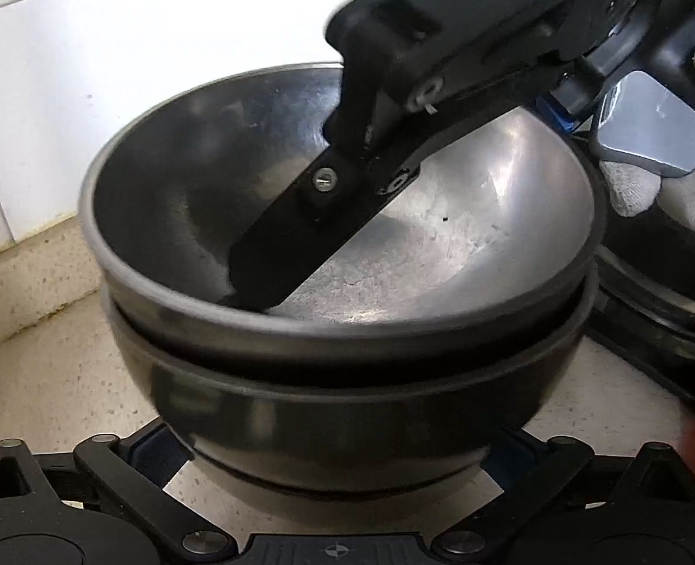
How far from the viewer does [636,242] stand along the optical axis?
0.674ft

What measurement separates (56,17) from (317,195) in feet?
0.607

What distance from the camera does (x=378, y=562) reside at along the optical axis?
0.054 metres

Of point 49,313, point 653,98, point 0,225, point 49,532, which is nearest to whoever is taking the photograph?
point 49,532

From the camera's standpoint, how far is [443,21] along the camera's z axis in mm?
59

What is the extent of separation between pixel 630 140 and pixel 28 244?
0.866 feet

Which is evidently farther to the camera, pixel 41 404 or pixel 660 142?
pixel 41 404

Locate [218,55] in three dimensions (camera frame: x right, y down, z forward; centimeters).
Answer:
(-7.5, -13.7, 22.8)

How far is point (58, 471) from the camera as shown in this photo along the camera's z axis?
7.4cm

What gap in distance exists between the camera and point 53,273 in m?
0.194

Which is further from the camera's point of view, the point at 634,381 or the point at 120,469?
the point at 634,381

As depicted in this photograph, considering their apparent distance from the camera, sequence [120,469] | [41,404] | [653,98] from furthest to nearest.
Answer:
[41,404], [653,98], [120,469]

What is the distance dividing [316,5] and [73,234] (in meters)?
0.214

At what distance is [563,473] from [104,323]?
0.683 ft

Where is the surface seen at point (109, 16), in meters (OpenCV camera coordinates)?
(-0.121, -0.140, 0.169)

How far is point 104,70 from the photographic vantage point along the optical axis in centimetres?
18.3

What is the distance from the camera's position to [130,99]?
0.663ft

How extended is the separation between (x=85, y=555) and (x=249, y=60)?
0.882 feet

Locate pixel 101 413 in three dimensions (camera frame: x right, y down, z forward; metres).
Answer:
(-0.101, 0.052, 0.152)

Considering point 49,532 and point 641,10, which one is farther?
point 641,10

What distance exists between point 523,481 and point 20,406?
0.199 metres

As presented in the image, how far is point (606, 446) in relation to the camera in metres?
0.139

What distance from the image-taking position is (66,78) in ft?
0.556
